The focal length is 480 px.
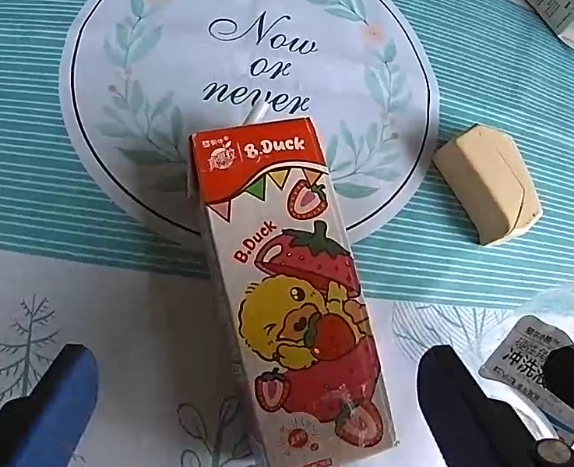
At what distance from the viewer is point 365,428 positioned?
0.16 metres

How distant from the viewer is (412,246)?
0.23m

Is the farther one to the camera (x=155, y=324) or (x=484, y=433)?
(x=155, y=324)

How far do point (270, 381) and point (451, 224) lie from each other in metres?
0.13

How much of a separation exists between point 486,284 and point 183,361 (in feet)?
0.52

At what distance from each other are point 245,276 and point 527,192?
156 millimetres

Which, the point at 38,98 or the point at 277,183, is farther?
the point at 38,98

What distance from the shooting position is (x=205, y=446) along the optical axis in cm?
18.6

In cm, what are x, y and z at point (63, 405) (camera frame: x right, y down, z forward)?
(-4.9, 3.9, 9.3)

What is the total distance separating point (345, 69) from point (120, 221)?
141mm

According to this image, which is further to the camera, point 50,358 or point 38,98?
point 38,98

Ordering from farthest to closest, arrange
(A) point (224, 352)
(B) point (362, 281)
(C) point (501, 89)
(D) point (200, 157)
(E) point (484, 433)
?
(C) point (501, 89) → (B) point (362, 281) → (A) point (224, 352) → (D) point (200, 157) → (E) point (484, 433)

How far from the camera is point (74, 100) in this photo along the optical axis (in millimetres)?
209

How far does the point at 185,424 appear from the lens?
0.613ft

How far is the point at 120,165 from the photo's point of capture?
0.680 feet

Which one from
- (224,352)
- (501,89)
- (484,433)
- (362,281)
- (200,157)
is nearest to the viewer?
(484,433)

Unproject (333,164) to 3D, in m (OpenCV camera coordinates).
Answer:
(0.023, -0.033, 0.232)

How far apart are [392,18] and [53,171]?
0.21 m

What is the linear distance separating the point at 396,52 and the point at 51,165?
0.20 meters

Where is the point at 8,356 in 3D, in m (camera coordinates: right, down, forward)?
(-0.118, 0.053, 0.175)

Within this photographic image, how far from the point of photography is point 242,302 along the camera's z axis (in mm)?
166

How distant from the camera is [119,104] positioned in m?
0.21

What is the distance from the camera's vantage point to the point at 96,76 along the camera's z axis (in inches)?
8.46
